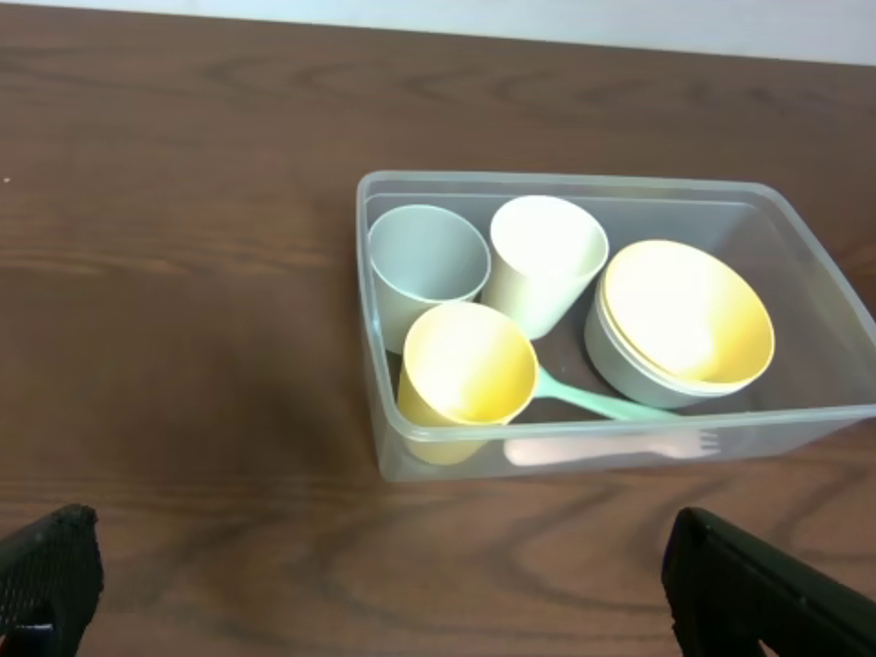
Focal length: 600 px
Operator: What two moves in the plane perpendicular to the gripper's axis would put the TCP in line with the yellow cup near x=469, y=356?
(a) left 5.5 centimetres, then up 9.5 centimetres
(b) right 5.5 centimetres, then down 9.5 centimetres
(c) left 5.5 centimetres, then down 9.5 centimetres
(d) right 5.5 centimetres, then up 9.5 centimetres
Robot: (b)
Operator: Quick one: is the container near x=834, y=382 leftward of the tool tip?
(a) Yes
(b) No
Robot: (b)
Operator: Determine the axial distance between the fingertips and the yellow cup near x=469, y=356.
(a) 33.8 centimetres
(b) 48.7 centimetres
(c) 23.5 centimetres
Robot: (c)
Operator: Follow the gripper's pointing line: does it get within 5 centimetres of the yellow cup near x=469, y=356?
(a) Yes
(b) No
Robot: (b)
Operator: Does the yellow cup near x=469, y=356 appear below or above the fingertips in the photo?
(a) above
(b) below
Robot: (a)
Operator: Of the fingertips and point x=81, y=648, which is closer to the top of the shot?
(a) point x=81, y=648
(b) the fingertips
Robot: (b)
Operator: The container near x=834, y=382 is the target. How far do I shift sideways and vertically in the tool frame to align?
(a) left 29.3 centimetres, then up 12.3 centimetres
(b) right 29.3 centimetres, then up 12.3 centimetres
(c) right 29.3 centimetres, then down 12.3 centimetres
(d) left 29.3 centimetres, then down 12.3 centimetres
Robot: (c)
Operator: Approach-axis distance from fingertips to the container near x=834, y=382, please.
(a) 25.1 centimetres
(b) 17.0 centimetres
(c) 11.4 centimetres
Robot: (a)
